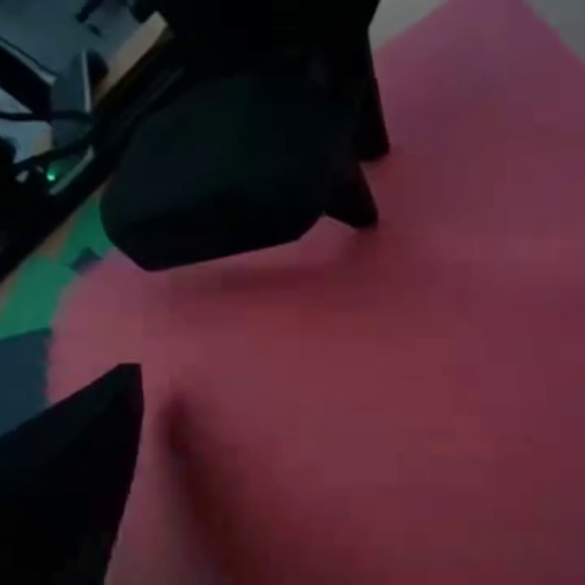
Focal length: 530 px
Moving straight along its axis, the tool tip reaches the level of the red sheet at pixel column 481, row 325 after 2.3 inches.
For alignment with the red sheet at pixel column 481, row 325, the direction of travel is right.
